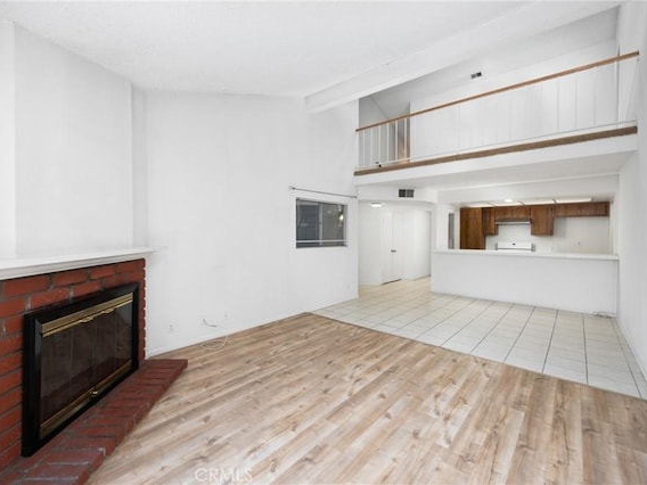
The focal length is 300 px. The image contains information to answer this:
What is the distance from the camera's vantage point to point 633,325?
351 centimetres

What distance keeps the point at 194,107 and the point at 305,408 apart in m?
3.45

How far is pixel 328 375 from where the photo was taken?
286cm

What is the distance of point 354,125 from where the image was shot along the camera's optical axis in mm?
6205

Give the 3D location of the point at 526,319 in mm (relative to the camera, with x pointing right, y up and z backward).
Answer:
(3212, -1219, -4838)

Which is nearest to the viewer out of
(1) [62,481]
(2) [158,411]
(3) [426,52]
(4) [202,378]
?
(1) [62,481]

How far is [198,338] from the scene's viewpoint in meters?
3.64

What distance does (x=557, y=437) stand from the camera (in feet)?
6.57

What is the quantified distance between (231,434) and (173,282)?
2.00 m

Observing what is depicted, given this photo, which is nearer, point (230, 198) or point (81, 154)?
point (81, 154)

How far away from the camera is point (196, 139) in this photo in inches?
140

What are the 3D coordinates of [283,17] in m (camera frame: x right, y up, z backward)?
(-0.31, 1.70, -2.25)

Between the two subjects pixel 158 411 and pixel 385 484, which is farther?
pixel 158 411

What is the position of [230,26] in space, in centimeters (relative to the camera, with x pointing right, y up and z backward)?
(-71, 164, -225)

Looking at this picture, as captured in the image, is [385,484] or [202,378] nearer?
[385,484]

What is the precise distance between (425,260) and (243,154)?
7.30 m

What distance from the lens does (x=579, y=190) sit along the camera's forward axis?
5.48 m

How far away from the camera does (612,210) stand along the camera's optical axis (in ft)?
22.6

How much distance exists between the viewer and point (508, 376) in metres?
2.89

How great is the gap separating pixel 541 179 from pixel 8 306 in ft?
23.2

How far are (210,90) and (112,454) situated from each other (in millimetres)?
3544

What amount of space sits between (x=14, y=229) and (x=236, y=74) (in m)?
2.35

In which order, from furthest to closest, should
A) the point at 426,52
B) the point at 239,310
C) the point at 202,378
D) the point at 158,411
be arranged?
the point at 239,310, the point at 426,52, the point at 202,378, the point at 158,411
